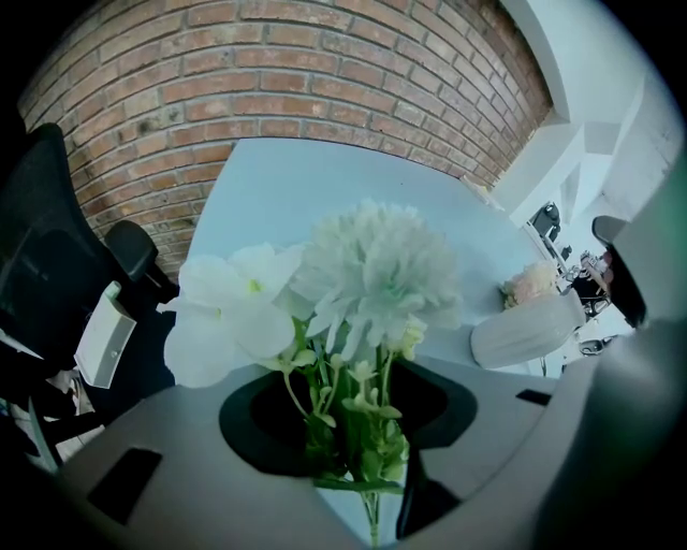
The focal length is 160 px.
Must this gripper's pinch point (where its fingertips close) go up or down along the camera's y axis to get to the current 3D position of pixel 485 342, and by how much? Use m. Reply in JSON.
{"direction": "down", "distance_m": 0.023}

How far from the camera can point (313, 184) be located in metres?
0.244

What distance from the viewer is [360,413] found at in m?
0.065

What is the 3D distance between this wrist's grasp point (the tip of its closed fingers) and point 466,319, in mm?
160

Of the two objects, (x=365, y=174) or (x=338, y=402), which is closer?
(x=338, y=402)

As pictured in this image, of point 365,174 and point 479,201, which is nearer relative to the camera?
point 365,174

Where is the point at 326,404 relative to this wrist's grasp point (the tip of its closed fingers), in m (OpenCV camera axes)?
(-0.018, 0.013, -0.042)

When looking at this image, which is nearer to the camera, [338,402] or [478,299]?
[338,402]

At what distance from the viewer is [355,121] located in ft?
1.167

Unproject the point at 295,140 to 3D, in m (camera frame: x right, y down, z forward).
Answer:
(-0.134, -0.354, 0.352)

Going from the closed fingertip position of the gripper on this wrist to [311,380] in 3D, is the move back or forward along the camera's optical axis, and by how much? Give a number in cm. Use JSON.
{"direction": "back", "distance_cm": 3.8}

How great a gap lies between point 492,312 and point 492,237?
27.5cm

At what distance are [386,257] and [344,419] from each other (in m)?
0.084

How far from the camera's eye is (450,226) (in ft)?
0.961

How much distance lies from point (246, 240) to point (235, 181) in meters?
0.136

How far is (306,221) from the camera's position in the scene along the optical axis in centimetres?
19.3

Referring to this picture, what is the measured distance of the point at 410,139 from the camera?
1.406 ft

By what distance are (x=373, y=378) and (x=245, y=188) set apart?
0.273 meters

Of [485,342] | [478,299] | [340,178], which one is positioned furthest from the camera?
[340,178]

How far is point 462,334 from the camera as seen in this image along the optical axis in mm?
163

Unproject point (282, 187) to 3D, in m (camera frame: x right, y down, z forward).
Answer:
(-0.096, -0.130, 0.221)

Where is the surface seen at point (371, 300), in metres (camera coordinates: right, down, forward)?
(0.012, 0.012, 0.071)

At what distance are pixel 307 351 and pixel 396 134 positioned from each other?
0.608 m

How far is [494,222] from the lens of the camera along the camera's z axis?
0.436 metres

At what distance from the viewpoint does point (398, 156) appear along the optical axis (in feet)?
1.573

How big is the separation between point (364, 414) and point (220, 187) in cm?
30.7

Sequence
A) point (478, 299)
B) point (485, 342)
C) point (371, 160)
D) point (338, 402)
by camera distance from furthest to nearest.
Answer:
point (371, 160), point (478, 299), point (485, 342), point (338, 402)
